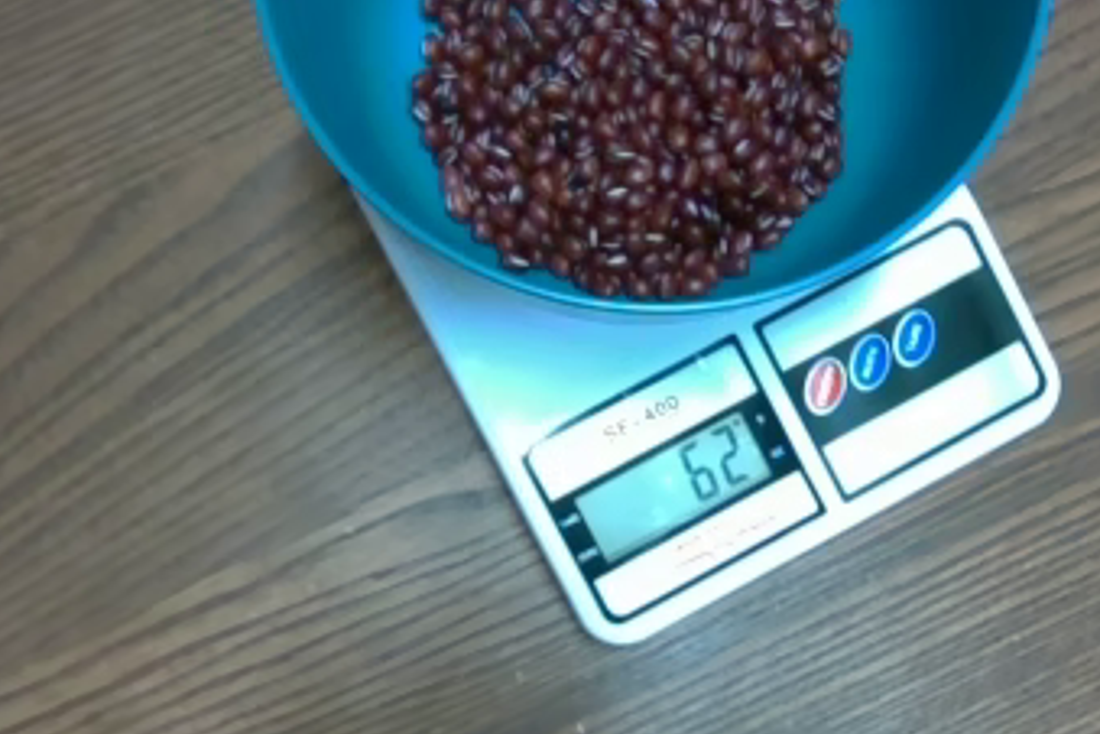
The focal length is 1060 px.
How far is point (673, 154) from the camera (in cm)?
27.0
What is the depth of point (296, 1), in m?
0.23
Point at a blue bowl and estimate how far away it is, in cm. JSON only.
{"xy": [945, 11], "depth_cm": 25.3}
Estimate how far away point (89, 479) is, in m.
0.31
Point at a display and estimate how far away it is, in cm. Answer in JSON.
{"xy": [708, 466], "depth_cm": 29.1}
